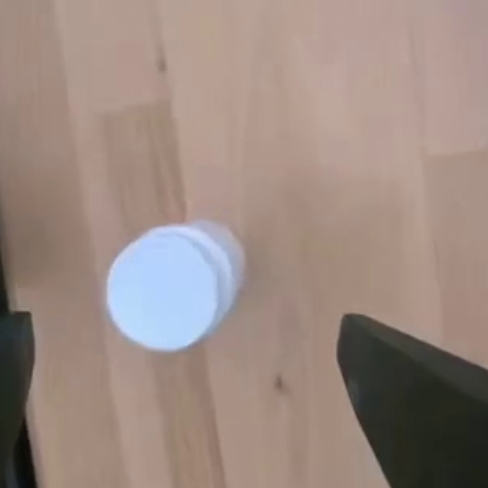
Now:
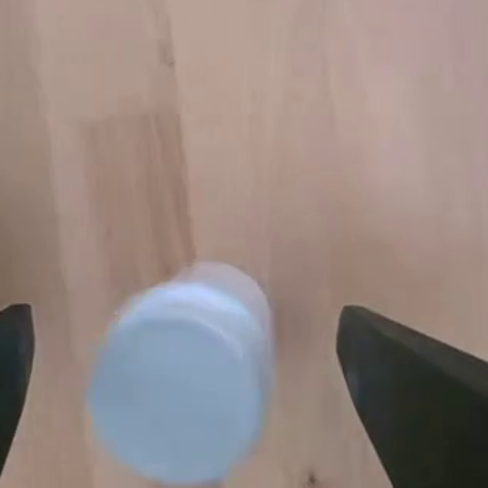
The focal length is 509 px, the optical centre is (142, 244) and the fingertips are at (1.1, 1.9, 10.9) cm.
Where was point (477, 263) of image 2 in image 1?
[395, 212]
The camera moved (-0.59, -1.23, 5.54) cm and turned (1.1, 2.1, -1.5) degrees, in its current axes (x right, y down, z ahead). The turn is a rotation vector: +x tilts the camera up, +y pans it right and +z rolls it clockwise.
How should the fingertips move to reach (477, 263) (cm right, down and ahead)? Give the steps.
Match in image 1: (395, 212)
Lens distortion: small
With the camera's turn undone = (395, 212) rotated by (-1.1, -2.1, 1.5) degrees = (373, 229)
Shift in x = 373 - 477 = -104 px
Pixels from centre = 373 - 142 = 231 px
Depth = (focal length · move right - pixels from centre · move ahead) / shift = (509 · (-0.59) - 231 · 5.54) / (-104) = (-300.31 - 1279.74) / (-104) = -1580.05 / (-104) = 15.2 cm
Right of the camera = (x - centre x) · depth / focal length = (477 - 142) · 15.2 / 509 = 10.0 cm
Down from the camera = (y - centre y) · depth / focal length = (263 - 244) · 15.2 / 509 = 0.6 cm
Offset = (right, down, depth) - fingertips = (10.0, 0.6, 15.2) - (1.1, 1.9, 10.9) = (8.9, -1.3, 4.3) cm
Would the fingertips close on that exact spot? no
